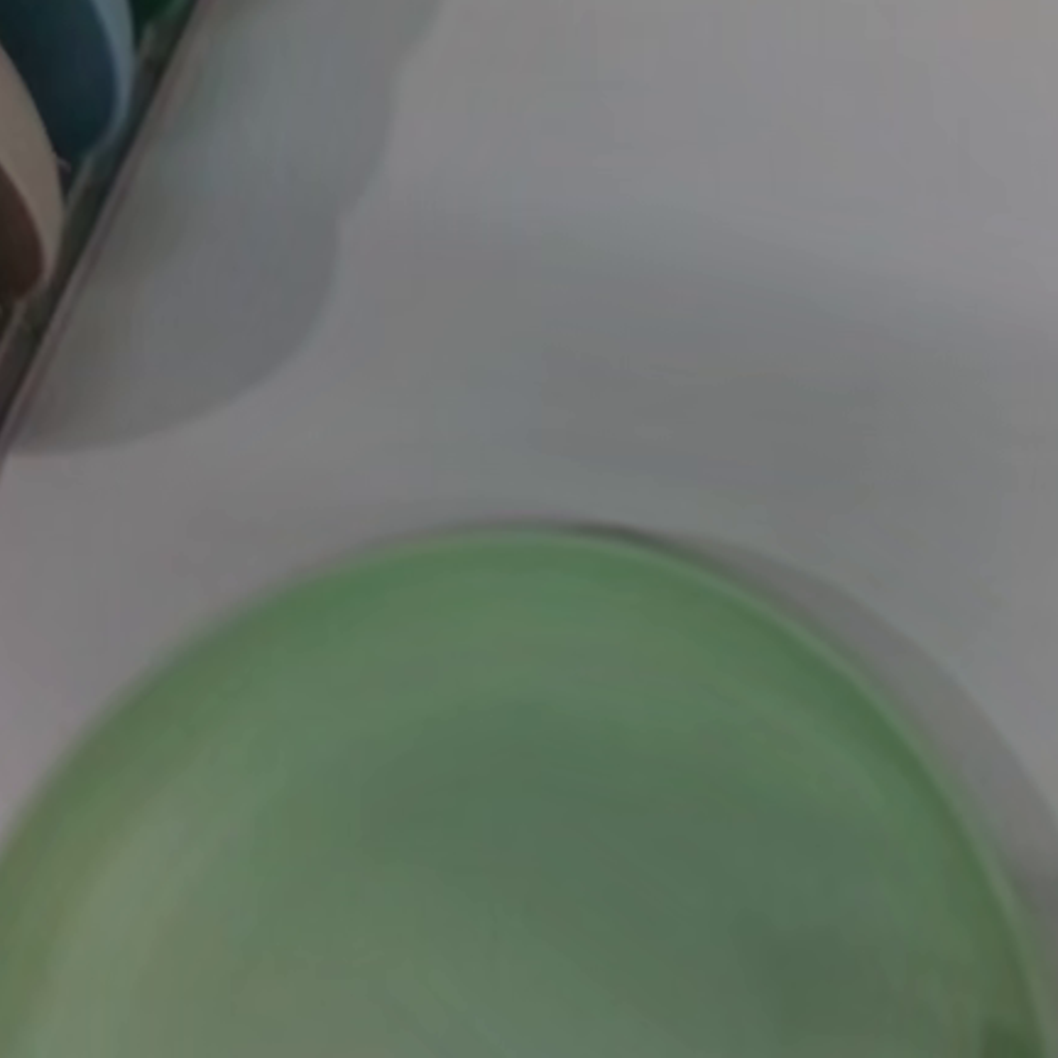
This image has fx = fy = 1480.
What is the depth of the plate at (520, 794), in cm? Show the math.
Real size ≈ 17.4 cm
Opposite edges: (45, 794), (949, 794)
Size in the image = 949 - 45 = 904 px
Distance from the camera = focal length × real size / size in the image = 1480 × 17.4 / 904 = 28.5 cm
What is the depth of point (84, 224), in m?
0.34
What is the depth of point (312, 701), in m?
0.28
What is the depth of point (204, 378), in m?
0.33
